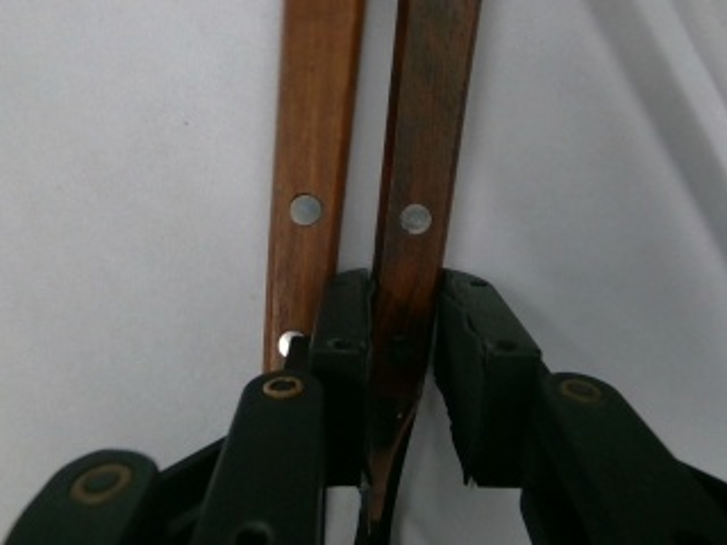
[INFO] point-to-point distance the darker handle located at (430, 137)–the lighter handle located at (314, 137): 2.0 centimetres.
[INFO] closer to viewer the point at (394, 523) vs the lighter handle located at (314, 137): The lighter handle located at (314, 137).
[INFO] depth reading for the darker handle located at (430, 137): 8.2 centimetres.
[INFO] camera-to-point at (485, 421) distance: 7.1 centimetres.
[INFO] the point at (696, 312) ↔ the point at (335, 169) distance: 8.8 centimetres.
[INFO] camera-nearest of the point at (335, 169) and the point at (696, 312): The point at (335, 169).
[INFO] the point at (169, 116) depth: 10.0 centimetres.
